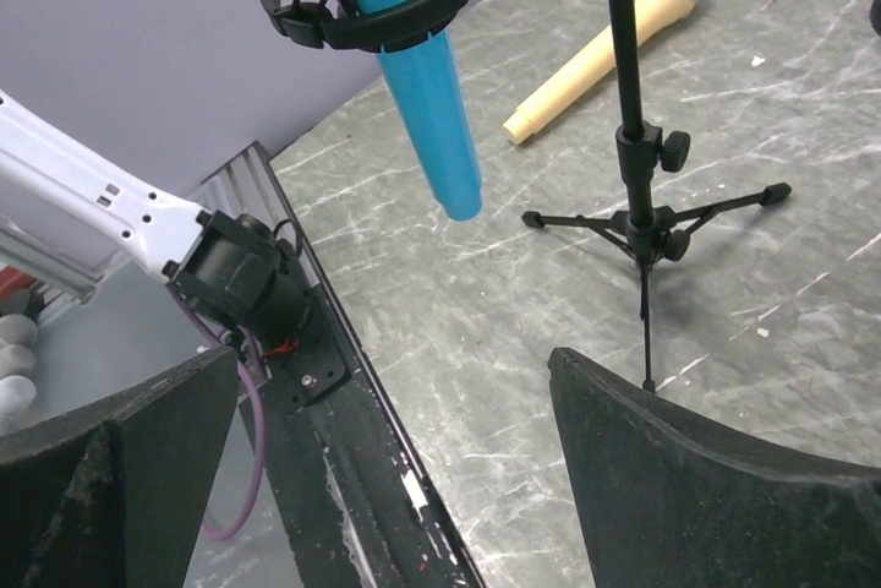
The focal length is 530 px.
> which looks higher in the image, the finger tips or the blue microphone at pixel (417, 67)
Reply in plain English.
The blue microphone at pixel (417, 67) is higher in the image.
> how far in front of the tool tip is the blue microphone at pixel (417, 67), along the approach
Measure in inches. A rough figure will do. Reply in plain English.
Roughly 6 inches.
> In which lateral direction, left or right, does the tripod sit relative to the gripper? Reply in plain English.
For the tripod, it's right.
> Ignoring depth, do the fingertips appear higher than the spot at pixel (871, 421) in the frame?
Yes.
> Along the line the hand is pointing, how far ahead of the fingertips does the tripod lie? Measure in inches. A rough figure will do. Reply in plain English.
7 inches along the approach axis.
